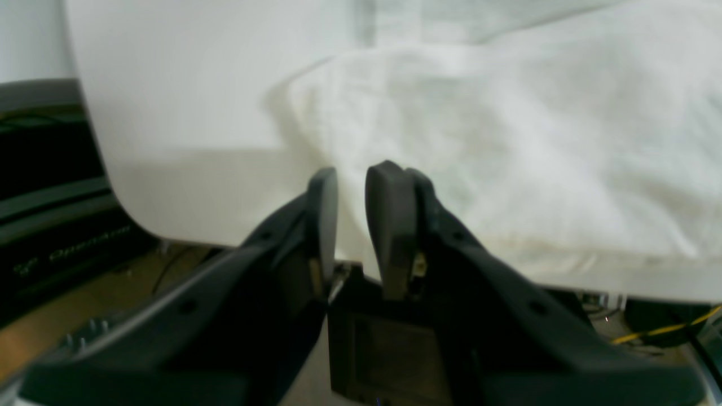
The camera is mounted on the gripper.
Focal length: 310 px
lens-to-point <569, 57> distance ... 0.127 m
farther target (point <131, 42>, point <546, 52>) ... point <131, 42>
point <679, 107> → point <353, 154> length ... 0.143 m
